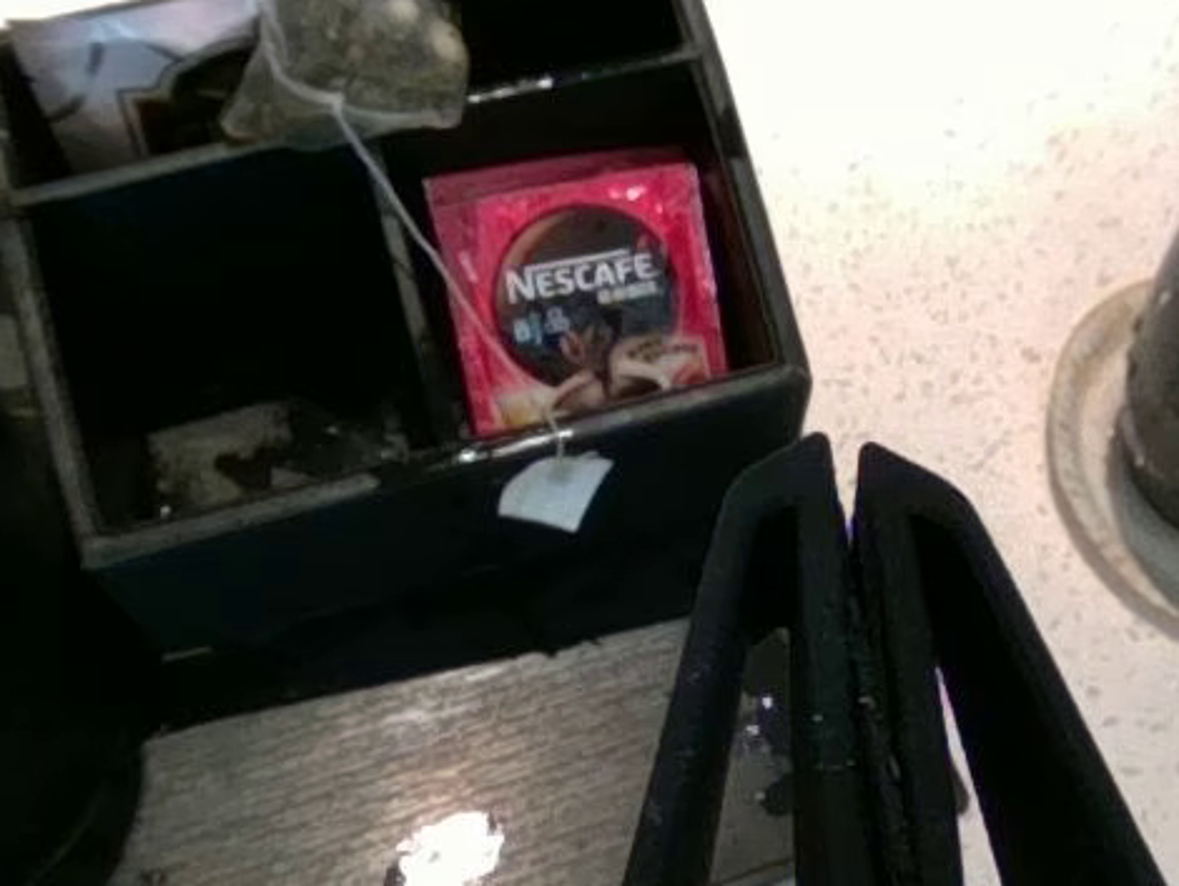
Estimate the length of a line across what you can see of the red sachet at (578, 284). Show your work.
Real span ≈ 6.1 cm
Opposite edges: (452, 310), (707, 258)
Span in the image = sqrt((707 - 452)^2 + (310 - 258)^2) = 260 px
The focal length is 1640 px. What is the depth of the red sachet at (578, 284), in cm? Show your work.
Depth = focal length * real span / span in the image = 1640 * 6.1 / 260 = 38.5 cm
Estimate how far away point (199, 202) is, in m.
0.355
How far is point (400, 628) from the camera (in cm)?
40.4
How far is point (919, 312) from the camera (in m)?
0.462
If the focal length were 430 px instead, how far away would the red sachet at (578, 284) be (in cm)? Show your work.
Depth = focal length * real span / span in the image = 430 * 6.1 / 260 = 10.1 cm
